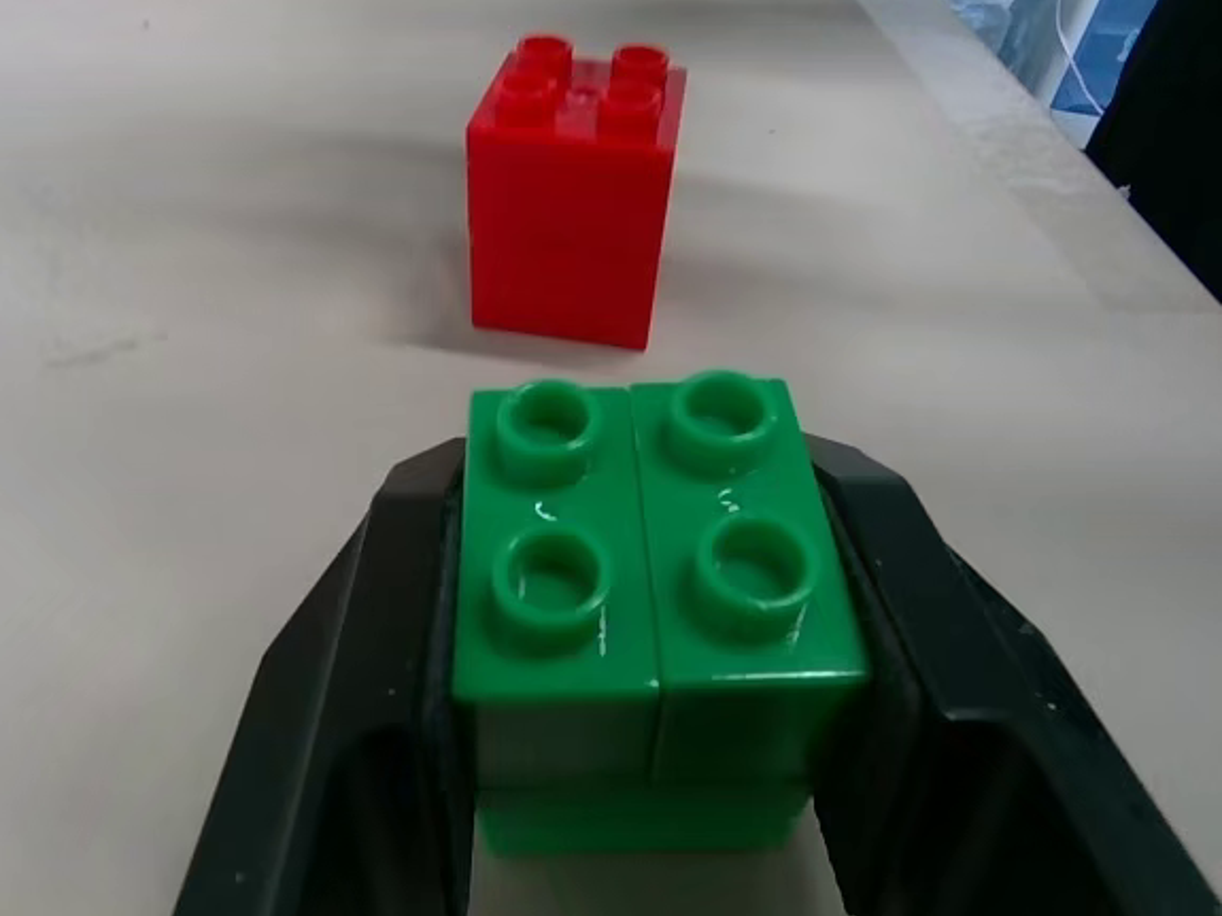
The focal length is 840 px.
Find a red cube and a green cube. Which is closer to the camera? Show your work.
Red cube: pixel (572, 139), depth ≈ 11.8 cm
Green cube: pixel (553, 666), depth ≈ 6.3 cm
Compare the depths: 6.3 < 11.8
Answer: green cube
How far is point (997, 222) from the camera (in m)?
0.175
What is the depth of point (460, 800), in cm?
6.8
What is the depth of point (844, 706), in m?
0.065
